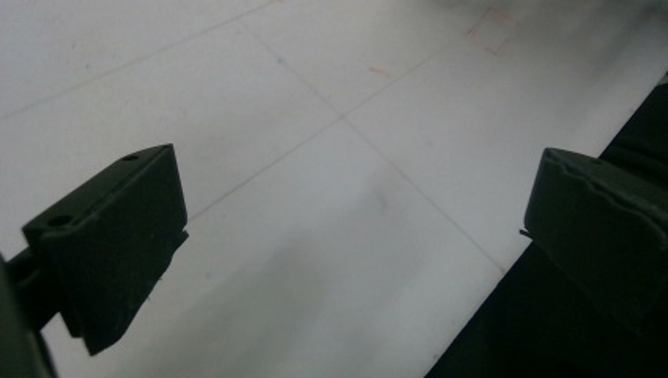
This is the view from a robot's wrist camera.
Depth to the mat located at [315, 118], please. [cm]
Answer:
The mat located at [315, 118] sits about 17.7 centimetres away.
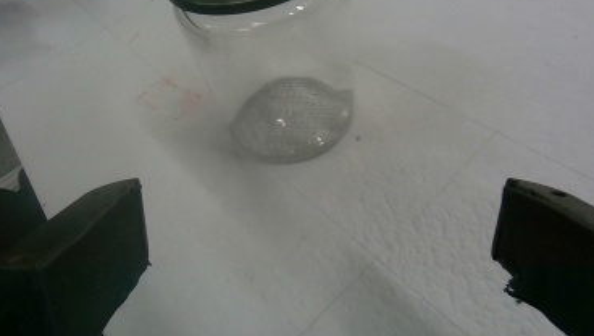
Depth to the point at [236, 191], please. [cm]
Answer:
The point at [236, 191] sits about 18.5 centimetres away.
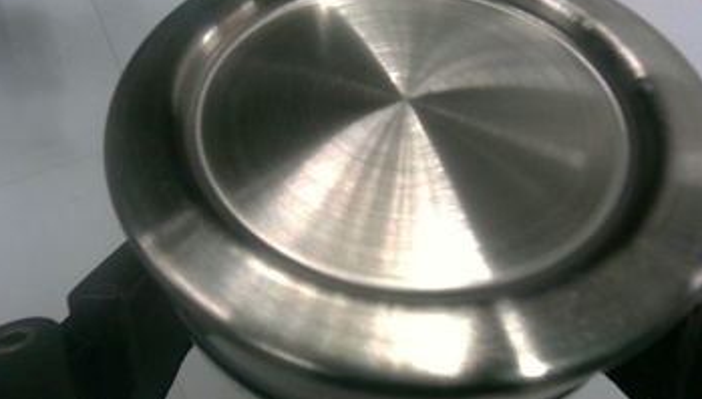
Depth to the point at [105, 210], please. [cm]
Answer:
The point at [105, 210] sits about 19.9 centimetres away.
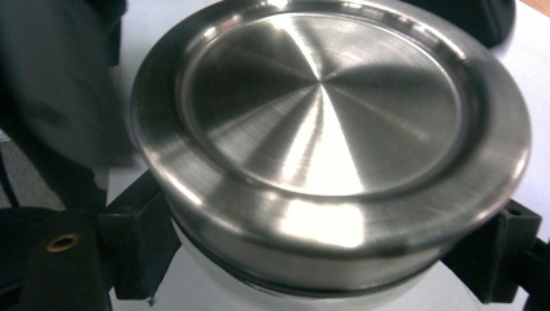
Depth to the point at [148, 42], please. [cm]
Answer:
The point at [148, 42] sits about 31.4 centimetres away.
